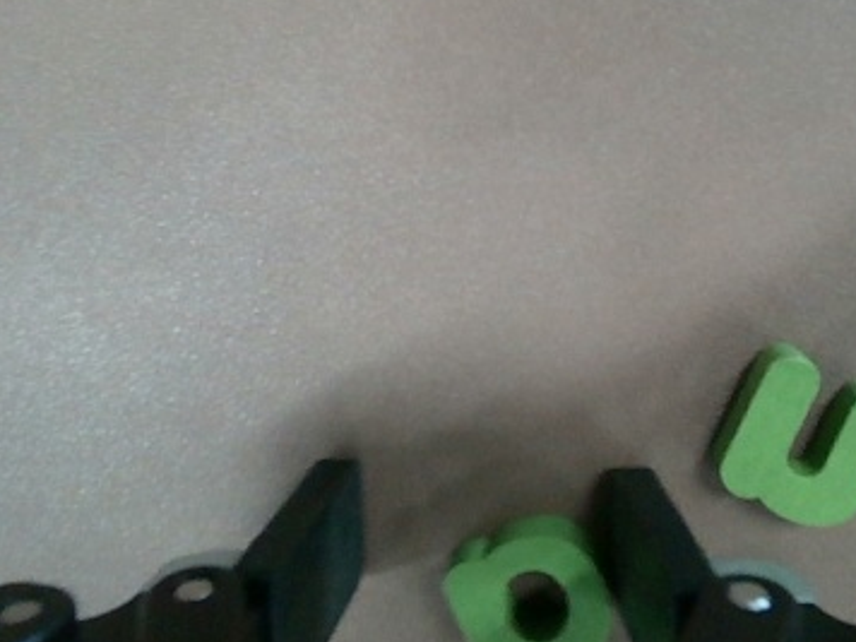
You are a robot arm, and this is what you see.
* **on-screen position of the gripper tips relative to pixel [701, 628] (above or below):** above
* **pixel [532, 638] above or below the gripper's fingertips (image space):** below
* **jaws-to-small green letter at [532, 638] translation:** right by 9 mm, down by 8 mm, back by 17 mm
